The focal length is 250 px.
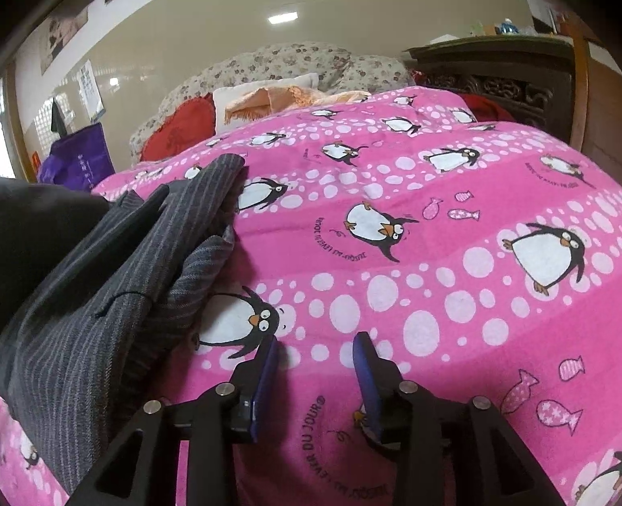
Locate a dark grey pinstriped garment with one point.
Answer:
(107, 274)

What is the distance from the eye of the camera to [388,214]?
0.18 m

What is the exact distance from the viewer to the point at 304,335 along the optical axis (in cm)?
11.7

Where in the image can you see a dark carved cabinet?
(506, 77)

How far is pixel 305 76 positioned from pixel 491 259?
0.93 meters

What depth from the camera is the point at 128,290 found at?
10.3 centimetres

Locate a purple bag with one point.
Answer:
[75, 157]

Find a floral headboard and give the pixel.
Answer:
(292, 61)

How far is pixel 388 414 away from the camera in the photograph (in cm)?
6.3

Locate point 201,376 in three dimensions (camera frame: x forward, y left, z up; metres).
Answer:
(0.107, 0.056, -0.061)

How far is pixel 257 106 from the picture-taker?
686 mm

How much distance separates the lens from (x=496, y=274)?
0.337 ft

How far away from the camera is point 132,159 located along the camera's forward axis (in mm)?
977

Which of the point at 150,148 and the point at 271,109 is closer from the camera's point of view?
the point at 271,109

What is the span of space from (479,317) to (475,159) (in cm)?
15.7

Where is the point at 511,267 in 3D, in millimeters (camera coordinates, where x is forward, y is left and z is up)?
(100, -105, -4)

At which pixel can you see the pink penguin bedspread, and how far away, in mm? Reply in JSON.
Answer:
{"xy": [429, 234], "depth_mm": 148}

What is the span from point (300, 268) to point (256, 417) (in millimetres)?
102

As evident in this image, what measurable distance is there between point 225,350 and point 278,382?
3.7 centimetres

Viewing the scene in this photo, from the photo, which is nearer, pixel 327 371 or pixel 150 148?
pixel 327 371

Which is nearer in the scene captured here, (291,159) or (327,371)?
(327,371)

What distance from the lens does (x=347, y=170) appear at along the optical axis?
23.5 cm
